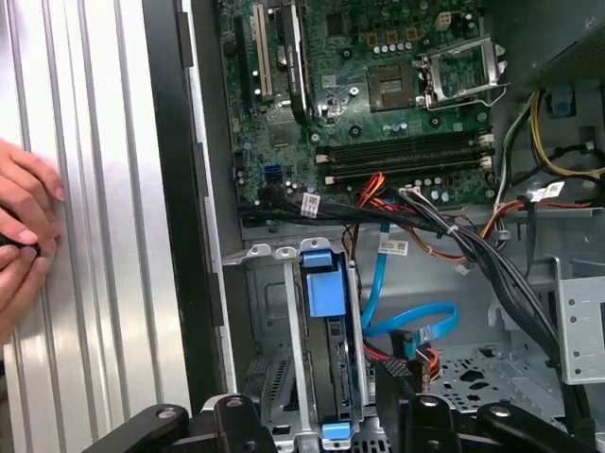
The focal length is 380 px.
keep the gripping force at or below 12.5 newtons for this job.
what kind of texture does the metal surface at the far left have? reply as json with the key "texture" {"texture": "long parallel ridges and grooves"}
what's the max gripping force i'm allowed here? 12.5 newtons
Tell me: the spot at column 116, row 33 or the disk located at column 323, row 293, which is nearer the camera? disk located at column 323, row 293
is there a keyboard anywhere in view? no, there isn't
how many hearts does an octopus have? three
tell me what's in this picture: an opened desktop computer case with a green circuit board, bundled cables and a drive bay with blue parts, next to a silver surface where someone's hands are resting.
